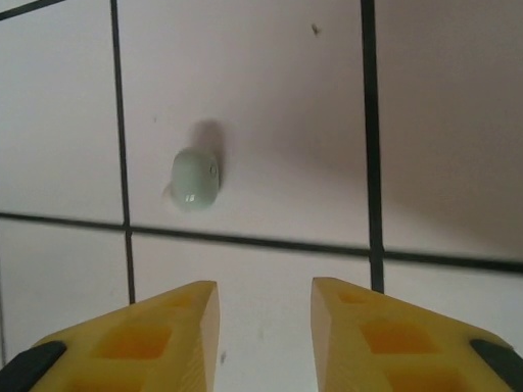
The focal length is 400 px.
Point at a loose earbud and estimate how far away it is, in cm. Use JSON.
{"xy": [196, 179], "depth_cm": 13.3}
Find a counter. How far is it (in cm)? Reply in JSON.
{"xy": [461, 106], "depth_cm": 10.4}
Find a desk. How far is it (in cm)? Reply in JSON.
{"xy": [481, 106], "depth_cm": 10.2}
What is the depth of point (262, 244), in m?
0.134
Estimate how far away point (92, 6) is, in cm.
16.6
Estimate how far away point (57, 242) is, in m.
0.187
